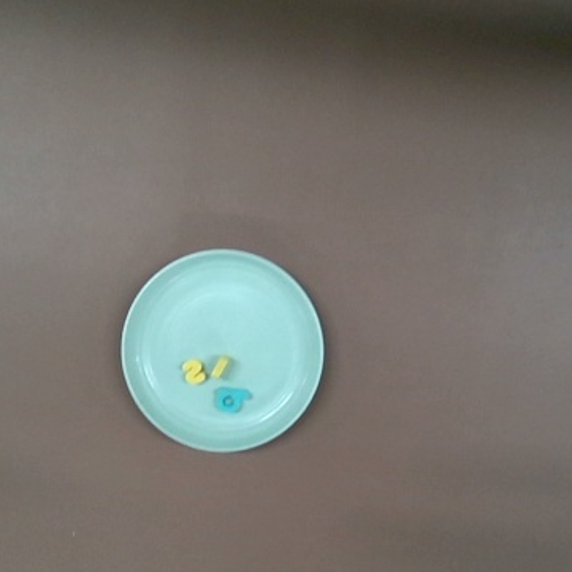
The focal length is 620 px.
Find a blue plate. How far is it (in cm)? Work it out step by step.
Pixel: (211, 306)
Opposite edges: (122, 350), (324, 350)
Size in pixels = 324 - 122 = 202 px
Real size ≈ 19.9 cm
Depth = focal length * real size / size in pixels = 620 * 19.9 / 202 = 61.1 cm
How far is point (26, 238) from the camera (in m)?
0.620
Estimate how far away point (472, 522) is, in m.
0.642
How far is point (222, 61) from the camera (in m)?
0.590
